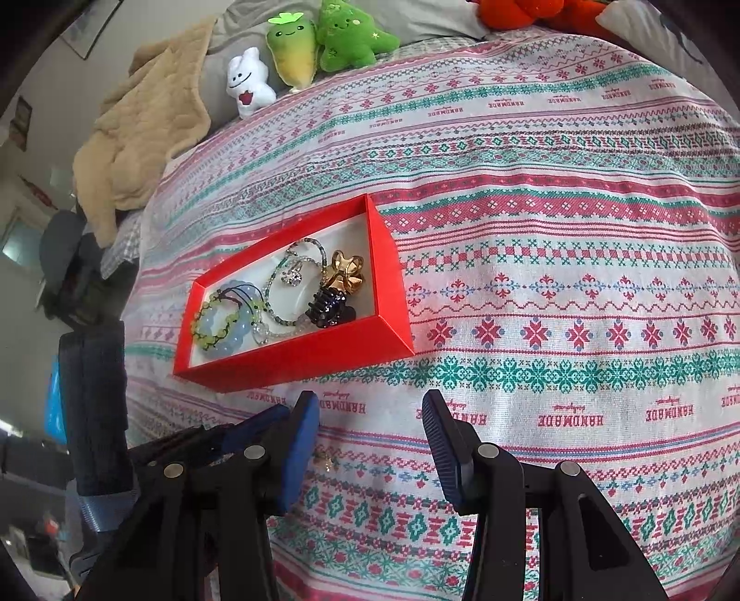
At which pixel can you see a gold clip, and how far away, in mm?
(344, 273), 148 mm

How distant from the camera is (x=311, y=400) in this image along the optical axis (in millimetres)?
109

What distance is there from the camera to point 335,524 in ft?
0.462

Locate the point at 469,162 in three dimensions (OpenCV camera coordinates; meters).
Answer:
(0.084, -0.140, 0.206)

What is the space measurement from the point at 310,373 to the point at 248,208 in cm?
24.1

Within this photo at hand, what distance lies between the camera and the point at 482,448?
0.077 metres

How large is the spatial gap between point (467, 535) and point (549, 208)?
0.215m

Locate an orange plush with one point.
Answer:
[522, 11]

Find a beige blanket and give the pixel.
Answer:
(138, 134)

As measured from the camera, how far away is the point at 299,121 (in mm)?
329

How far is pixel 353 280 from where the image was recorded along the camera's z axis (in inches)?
6.07

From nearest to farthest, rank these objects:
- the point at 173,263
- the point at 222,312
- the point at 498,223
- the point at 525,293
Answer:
the point at 525,293, the point at 498,223, the point at 222,312, the point at 173,263

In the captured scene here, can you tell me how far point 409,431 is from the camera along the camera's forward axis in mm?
154

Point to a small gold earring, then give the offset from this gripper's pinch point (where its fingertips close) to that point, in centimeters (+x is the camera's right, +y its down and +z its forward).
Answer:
[326, 461], offset (-3.0, 5.1, 3.8)

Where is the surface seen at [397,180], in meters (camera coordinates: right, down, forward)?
(0.023, -0.125, 0.224)

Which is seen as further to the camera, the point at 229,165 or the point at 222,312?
the point at 229,165

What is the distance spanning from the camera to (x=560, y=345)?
0.443 ft

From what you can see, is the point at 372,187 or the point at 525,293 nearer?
the point at 525,293

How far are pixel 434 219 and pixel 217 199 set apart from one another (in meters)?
0.331

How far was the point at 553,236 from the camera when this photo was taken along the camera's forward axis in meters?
0.156

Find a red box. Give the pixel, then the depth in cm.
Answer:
(296, 364), 17.1 cm

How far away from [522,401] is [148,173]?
3.568 ft
